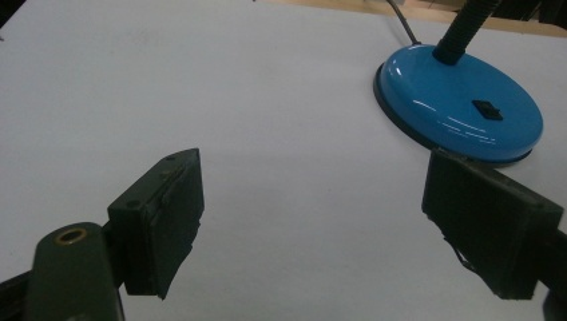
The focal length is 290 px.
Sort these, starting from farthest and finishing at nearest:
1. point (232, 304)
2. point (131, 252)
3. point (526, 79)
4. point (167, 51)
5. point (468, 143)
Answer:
point (526, 79) > point (167, 51) > point (468, 143) > point (232, 304) > point (131, 252)

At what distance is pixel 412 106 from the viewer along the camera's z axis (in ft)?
0.726

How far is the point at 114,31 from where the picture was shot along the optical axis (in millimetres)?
248

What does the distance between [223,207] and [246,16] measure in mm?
234

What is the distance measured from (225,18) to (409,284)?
286 mm

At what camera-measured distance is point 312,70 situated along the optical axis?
10.39 inches

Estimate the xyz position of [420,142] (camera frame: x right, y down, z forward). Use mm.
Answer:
(105, -14, 223)

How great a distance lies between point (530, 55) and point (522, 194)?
1.455ft

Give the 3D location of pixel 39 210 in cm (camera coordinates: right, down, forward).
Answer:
(-11.9, 2.4, 14.0)

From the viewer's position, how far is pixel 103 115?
0.185 meters

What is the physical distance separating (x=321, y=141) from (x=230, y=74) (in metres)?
0.096

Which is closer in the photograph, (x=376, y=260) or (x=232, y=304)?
(x=232, y=304)

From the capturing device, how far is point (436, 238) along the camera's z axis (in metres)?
0.171

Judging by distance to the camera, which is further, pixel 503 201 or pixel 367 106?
pixel 367 106

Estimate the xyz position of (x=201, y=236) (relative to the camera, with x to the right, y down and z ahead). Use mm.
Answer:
(-42, 38, 146)

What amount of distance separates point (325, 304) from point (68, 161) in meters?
0.156

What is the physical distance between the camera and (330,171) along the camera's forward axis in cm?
19.0

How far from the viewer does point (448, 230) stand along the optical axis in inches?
3.46

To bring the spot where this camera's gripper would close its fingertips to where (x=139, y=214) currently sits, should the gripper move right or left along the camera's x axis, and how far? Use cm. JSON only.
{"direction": "left", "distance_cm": 4.1}

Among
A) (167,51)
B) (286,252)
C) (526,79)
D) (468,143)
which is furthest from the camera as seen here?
(526,79)

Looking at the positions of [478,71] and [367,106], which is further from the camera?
[478,71]

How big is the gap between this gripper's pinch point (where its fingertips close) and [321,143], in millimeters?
95

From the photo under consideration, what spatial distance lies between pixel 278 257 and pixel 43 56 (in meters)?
0.224

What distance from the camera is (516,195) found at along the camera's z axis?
0.068 m

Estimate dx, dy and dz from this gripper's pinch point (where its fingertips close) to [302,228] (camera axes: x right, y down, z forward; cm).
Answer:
(0.1, 3.5, 4.8)

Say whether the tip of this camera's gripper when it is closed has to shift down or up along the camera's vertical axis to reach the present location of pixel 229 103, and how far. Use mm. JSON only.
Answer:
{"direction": "up", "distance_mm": 44}

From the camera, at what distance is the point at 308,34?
307mm
